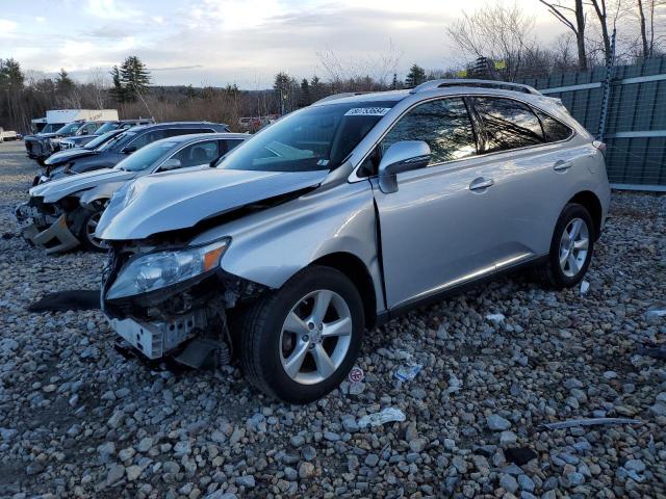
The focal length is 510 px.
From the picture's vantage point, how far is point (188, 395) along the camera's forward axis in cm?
315

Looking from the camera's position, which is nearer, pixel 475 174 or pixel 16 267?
pixel 475 174

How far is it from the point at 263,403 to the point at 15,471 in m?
1.31

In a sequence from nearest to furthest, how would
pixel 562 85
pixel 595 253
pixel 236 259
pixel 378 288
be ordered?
pixel 236 259 < pixel 378 288 < pixel 595 253 < pixel 562 85

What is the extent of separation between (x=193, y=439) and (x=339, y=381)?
2.93 ft

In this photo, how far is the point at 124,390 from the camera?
3.25 m

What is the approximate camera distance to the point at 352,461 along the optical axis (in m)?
2.58

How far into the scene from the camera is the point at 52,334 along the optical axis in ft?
13.5

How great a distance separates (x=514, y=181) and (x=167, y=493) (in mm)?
3125

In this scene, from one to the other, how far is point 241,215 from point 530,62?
15.0m

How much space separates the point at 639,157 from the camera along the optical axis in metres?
9.37

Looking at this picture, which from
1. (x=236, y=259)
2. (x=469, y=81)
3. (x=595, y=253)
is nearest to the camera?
(x=236, y=259)

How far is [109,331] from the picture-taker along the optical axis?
4.07 m

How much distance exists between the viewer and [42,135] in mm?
25266

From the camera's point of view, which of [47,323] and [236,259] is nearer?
[236,259]

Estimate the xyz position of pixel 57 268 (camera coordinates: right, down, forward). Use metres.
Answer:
(-3.34, 0.23, 6.18)

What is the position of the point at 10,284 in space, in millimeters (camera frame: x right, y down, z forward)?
(-3562, 386, 5629)

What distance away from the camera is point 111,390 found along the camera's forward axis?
3.27 metres

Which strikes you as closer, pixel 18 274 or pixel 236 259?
pixel 236 259

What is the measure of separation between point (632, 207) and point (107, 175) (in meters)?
8.08

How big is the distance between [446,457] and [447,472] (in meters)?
0.10

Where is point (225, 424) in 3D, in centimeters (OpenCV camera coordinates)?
(-60, 98, 285)

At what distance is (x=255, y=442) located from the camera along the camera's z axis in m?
2.74
